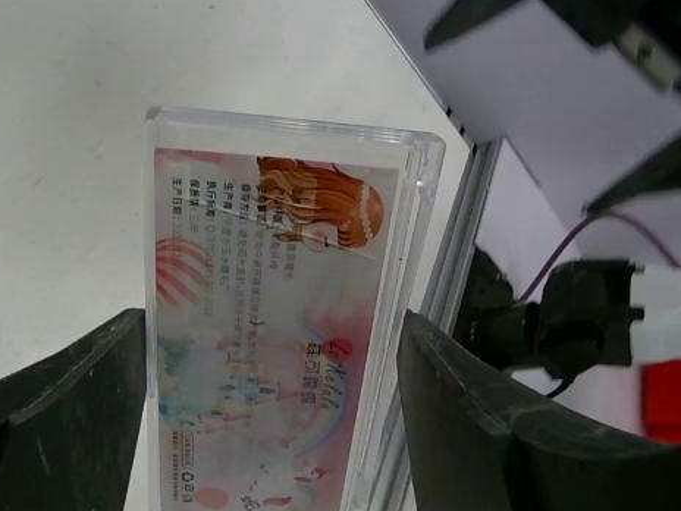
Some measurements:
Can you tell how far point 455,52 is from the camera in centimetres? A rough figure will do.
Answer:
67 centimetres
I need to know: is point 169,159 over 20 centimetres from the camera?
Answer:
no
What distance separates point 463,193 from the camera in centimetres? A rough figure will do.
Answer:
65 centimetres
